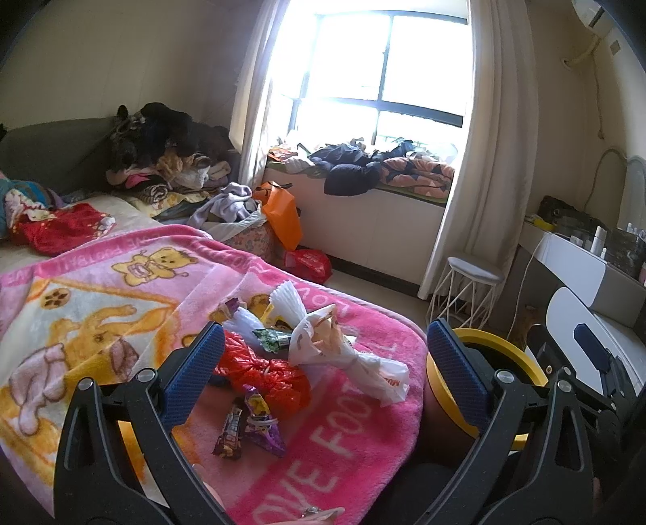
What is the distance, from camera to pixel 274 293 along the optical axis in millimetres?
360

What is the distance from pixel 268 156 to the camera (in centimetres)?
190.2

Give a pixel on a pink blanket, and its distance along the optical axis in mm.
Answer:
(343, 436), 228 mm

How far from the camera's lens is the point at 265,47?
143.3 cm

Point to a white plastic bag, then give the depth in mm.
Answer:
(343, 347), 284 mm

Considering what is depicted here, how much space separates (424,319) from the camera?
1387 mm

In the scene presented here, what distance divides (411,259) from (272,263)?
3.104ft

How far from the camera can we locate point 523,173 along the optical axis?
103.1 cm

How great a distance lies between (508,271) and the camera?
121.2cm

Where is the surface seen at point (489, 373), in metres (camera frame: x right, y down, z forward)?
(0.059, 0.042, 0.067)

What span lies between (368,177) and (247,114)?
3.526 feet

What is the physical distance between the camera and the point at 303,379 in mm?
250

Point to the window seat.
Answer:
[383,219]

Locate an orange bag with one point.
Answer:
(283, 218)

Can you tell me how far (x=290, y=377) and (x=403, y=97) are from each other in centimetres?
245.1

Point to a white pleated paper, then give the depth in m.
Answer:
[285,301], 0.355 m

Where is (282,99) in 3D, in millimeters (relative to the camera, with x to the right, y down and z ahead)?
(-365, -1432, 1910)

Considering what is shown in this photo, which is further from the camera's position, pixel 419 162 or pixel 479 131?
pixel 419 162

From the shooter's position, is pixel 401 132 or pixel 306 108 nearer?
pixel 401 132

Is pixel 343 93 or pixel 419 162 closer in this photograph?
pixel 419 162

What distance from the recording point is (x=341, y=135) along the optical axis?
2.18 m

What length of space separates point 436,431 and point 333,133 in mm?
2444

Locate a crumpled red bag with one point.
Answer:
(263, 372)
